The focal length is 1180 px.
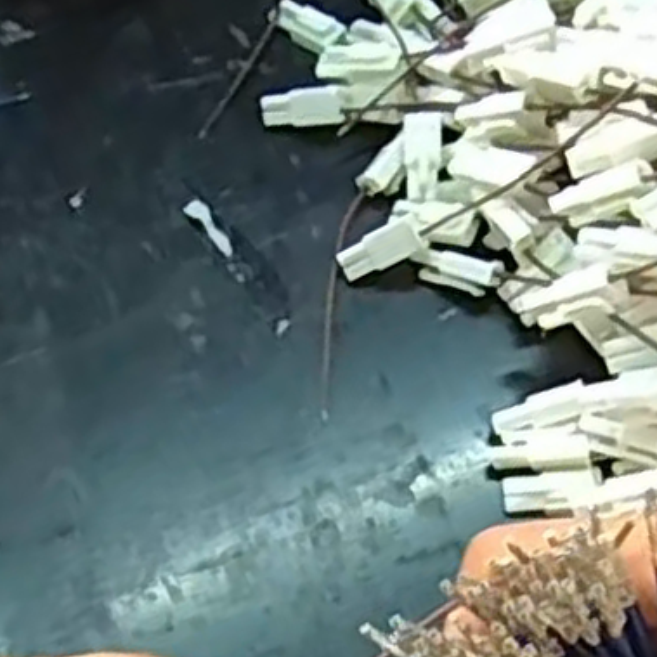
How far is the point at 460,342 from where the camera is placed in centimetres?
32.8

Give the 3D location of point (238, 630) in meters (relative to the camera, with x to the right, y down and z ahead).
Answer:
(-0.022, 0.074, 0.292)

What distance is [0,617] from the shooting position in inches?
11.61

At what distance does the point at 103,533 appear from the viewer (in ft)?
1.00

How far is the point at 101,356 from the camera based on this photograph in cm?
32.9

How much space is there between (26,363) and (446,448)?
11.8cm

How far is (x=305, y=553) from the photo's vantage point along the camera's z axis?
301 millimetres

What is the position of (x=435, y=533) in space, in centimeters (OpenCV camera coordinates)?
(2.7, 5.2, 30.3)

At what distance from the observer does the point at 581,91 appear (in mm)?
305

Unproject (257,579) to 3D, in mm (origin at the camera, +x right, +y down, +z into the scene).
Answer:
(-18, 63, 299)

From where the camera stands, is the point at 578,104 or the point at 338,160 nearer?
the point at 578,104

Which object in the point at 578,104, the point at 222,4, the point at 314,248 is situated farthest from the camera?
the point at 222,4

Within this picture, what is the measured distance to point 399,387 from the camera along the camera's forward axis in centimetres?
32.1

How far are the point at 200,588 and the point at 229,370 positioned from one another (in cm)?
6.1

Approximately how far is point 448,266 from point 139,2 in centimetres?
14.4

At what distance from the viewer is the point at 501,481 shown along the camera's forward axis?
306mm

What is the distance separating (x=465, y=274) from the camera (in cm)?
32.4

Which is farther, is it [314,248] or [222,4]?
[222,4]

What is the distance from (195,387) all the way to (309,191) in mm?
70

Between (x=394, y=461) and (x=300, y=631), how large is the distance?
5.0cm

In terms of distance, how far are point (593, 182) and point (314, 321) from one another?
8.6 cm

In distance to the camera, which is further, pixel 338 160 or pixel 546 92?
pixel 338 160

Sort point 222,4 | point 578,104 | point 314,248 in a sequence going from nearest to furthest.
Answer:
point 578,104, point 314,248, point 222,4
